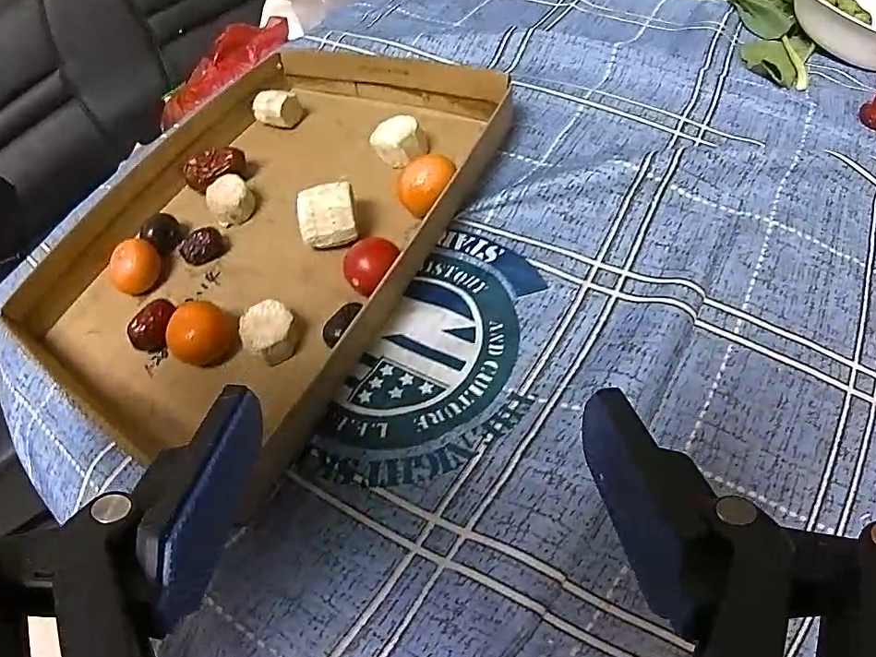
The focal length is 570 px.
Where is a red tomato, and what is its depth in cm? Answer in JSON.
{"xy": [369, 259], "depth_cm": 28.0}
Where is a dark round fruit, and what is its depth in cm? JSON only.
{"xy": [159, 230], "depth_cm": 32.8}
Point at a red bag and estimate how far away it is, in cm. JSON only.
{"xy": [241, 47], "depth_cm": 82.4}
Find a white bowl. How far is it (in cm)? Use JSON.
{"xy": [871, 47], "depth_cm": 33.2}
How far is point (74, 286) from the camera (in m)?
0.321
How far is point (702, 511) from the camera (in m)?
0.073
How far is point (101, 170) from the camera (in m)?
1.030
